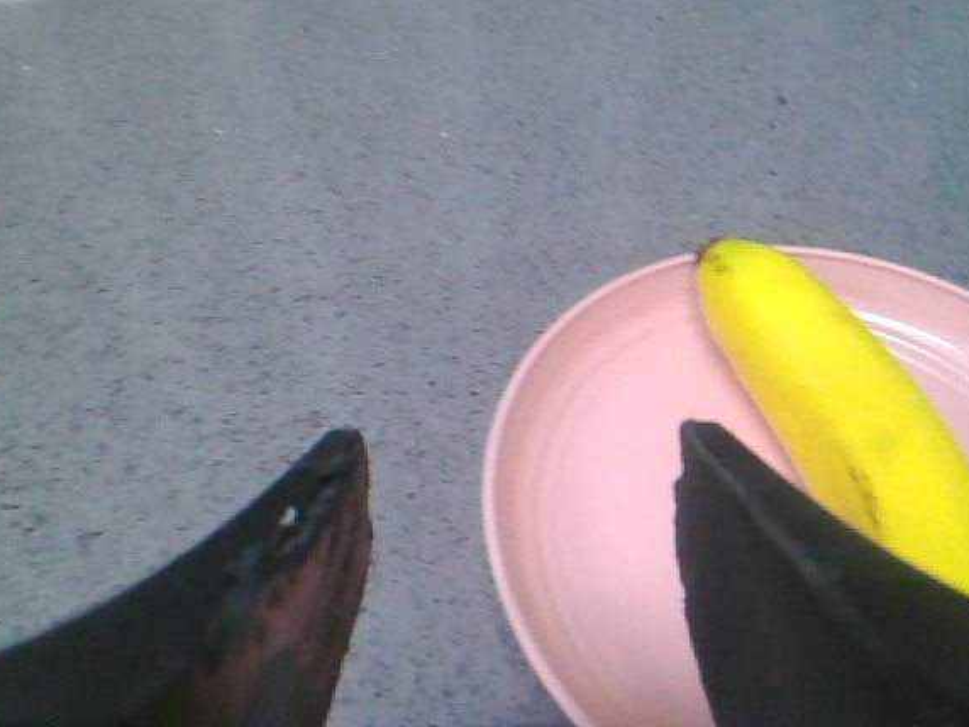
<question>How far is the plate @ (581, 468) from where the fingertips are? Answer in a sentence.</question>
<answer>From the end effector fingertips to the plate it is 165 mm.</answer>
<question>is it lined up with the banana within 50 mm or not</question>
<answer>No</answer>
<question>How far away does the banana sit from the point where this was shot? Answer in a sentence.</question>
<answer>The banana is at a depth of 236 mm.</answer>
